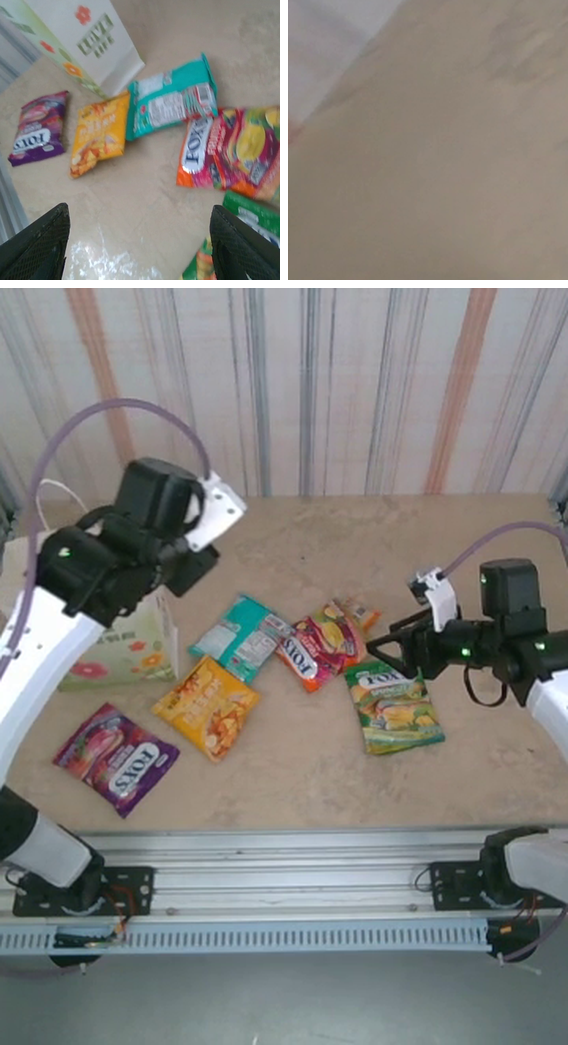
- Guess how far the surface at x=335, y=32 is from the lens. [inches]
- 23.2 inches
- From where this photo was taken, how far away is the surface at x=298, y=10? [inches]
- 21.6 inches
- Can you tell how far the surface at x=445, y=157 is from the camera? [inches]
- 20.9 inches
- Which of the surface at x=515, y=54 and the surface at x=311, y=223 is the camera farther from?
- the surface at x=311, y=223
- In this image, is the surface at x=409, y=266 over 13 inches away from the camera? True or false?
- true
